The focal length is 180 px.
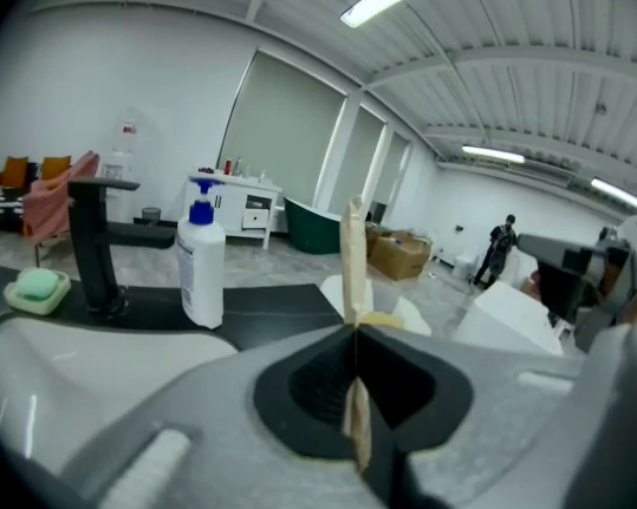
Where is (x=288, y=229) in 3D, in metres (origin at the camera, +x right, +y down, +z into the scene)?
(-0.404, -0.333, 2.422)

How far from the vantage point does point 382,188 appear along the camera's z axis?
11.256 ft

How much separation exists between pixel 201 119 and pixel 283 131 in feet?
3.465

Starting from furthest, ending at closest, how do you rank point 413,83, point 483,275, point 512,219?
point 483,275, point 512,219, point 413,83

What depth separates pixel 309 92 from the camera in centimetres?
199.2

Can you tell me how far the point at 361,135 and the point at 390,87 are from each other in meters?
0.941

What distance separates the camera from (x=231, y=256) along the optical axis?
1844 millimetres

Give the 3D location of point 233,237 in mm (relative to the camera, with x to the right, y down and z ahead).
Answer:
(-1092, -197, 2229)

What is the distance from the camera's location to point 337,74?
1.916 meters

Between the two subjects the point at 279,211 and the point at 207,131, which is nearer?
the point at 207,131

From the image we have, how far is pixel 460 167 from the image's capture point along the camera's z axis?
304.2 cm

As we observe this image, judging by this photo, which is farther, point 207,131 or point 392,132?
point 392,132

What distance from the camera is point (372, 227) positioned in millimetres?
2766

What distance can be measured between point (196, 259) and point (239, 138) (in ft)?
8.139

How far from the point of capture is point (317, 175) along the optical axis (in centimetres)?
269.2

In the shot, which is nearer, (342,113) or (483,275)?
(342,113)

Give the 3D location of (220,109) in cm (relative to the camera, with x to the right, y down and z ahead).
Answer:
(-125.4, -168.7, 166.5)

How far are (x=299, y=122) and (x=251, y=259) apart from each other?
1982 mm

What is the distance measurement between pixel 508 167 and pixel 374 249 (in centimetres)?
341.2

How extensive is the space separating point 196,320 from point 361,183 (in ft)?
10.967

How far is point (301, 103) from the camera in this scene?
2.041 m

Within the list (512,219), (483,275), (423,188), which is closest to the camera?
(512,219)

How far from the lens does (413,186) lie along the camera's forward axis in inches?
141.72
